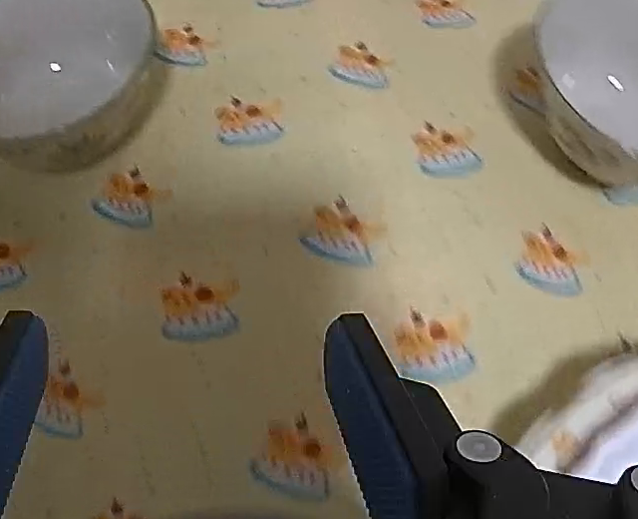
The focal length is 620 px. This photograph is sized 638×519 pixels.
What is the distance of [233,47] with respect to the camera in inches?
14.74

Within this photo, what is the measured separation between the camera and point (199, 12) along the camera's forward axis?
0.388 meters

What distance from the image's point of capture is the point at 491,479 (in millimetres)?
80

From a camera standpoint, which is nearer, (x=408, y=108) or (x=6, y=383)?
(x=6, y=383)

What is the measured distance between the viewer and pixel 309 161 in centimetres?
33.8

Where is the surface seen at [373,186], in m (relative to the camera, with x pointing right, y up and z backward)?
(0.030, 0.039, -0.333)

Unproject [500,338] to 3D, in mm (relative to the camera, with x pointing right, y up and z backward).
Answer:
(91, -41, -296)

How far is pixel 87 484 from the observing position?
0.255 meters

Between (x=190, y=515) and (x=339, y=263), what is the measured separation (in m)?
0.141

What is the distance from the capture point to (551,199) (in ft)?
1.091

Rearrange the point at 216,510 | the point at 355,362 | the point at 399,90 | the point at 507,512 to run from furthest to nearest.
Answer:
1. the point at 399,90
2. the point at 216,510
3. the point at 355,362
4. the point at 507,512

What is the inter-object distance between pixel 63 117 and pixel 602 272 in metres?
0.316

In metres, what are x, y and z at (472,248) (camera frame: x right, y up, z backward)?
(0.081, 0.004, -0.318)

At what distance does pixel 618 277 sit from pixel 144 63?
0.275 meters

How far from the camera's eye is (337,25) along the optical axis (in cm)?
38.6

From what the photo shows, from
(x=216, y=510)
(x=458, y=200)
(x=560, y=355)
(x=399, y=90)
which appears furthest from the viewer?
(x=399, y=90)

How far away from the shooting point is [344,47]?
378 millimetres

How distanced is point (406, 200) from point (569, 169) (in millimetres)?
106

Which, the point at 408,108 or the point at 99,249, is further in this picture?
the point at 408,108

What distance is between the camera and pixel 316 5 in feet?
1.294

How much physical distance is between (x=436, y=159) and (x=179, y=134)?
148mm

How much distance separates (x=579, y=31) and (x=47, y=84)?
0.317 meters

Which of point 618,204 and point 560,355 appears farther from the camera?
point 618,204
